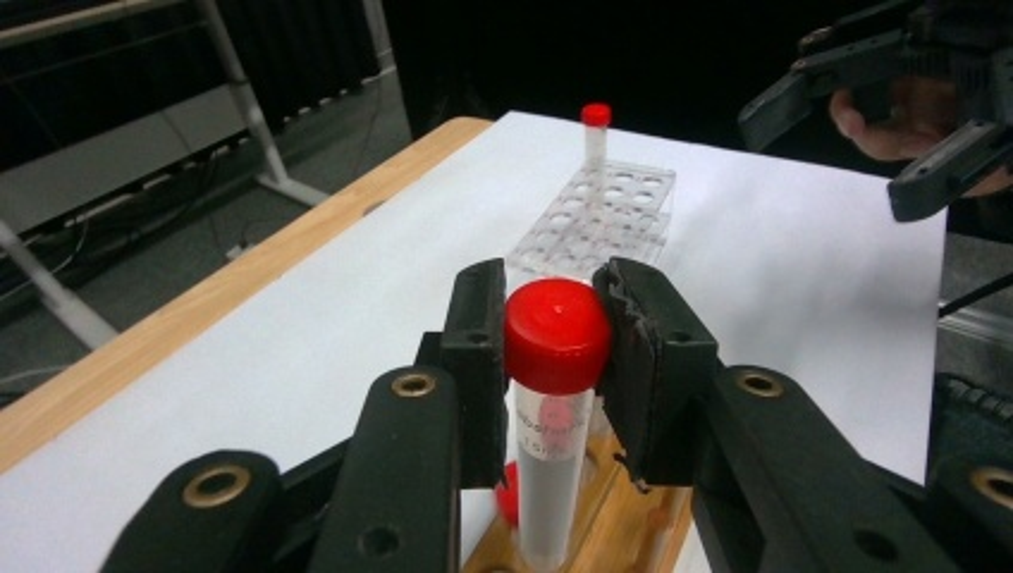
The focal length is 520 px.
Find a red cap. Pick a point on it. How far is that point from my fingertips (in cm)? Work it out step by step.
Where the fingertips would meet: pixel (550, 321), depth ≈ 11.4 cm
Red cap: pixel (557, 340), depth ≈ 8.4 cm
Ahead = object depth - fingertip depth = 8.4 - 11.4 = -3.0 cm
Right of the fingertips ≈ -0.1 cm
Down from the fingertips ≈ 0.1 cm
Total distance = √(ahead² + right² + down²) = √((-3.0)² + (-0.1)² + 0.1²) = 3.0 cm
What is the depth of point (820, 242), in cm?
45.2
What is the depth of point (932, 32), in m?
0.236
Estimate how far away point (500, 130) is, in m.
0.682
